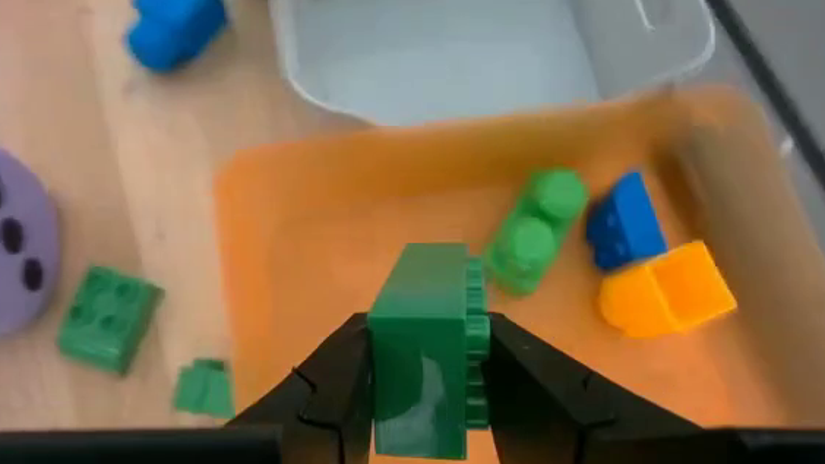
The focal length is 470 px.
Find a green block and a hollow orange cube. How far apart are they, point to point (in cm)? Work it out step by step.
Green block: at (104, 327), depth ≈ 22.1 cm
Hollow orange cube: at (666, 293), depth ≈ 21.1 cm
Difference in the image plane ≈ 26.0 cm
Depth difference = 22.1 − 21.1 = 1.0 cm
Distance = √(difference in the image plane² + depth difference²) = √(26.0² + 1.0²) = 26.0 cm
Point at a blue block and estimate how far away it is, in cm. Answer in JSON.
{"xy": [625, 233], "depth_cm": 23.1}
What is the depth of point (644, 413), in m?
0.06
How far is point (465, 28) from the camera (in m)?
0.30
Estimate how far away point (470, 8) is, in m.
0.30
